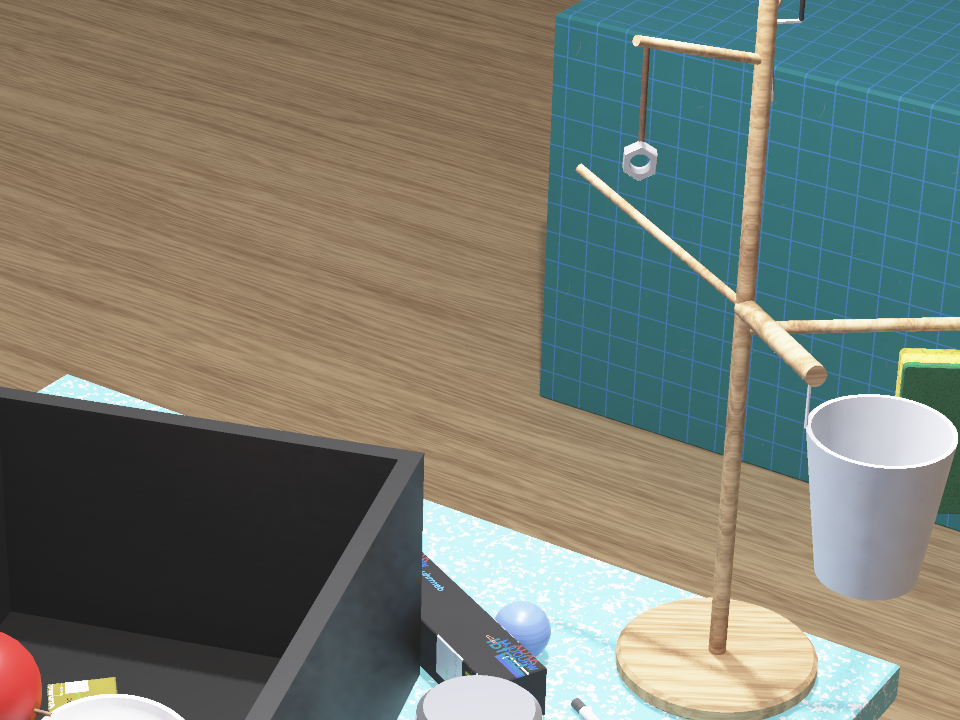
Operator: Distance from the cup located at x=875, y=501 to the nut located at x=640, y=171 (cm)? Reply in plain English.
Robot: Straight-line distance, the nut located at x=640, y=171 to the cup located at x=875, y=501: 24 centimetres.
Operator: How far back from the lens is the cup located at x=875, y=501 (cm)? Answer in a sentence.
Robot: From the lens, the cup located at x=875, y=501 is about 163 centimetres away.
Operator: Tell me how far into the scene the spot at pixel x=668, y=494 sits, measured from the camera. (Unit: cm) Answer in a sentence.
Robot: The depth at the spot at pixel x=668, y=494 is 332 centimetres.
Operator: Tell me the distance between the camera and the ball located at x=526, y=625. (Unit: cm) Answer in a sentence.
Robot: The ball located at x=526, y=625 sits 183 centimetres from the camera.
